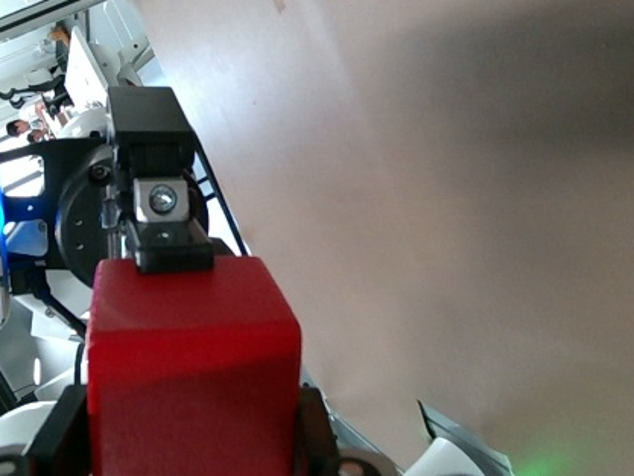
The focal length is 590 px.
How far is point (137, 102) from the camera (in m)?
0.217
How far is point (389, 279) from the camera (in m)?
0.764
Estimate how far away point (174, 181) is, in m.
0.187
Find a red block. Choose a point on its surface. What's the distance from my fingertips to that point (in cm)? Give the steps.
Where the fingertips would meet: at (197, 418), depth ≈ 16.4 cm
Red block: at (193, 353), depth ≈ 13.6 cm
Ahead = object depth - fingertip depth = 13.6 - 16.4 = -2.8 cm
Right of the fingertips ≈ 0.1 cm
Down from the fingertips ≈ -2.5 cm
Total distance = sqrt(ahead^2 + right^2 + down^2) = sqrt((-2.8)^2 + 0.1^2 + (-2.5)^2) = 3.8 cm
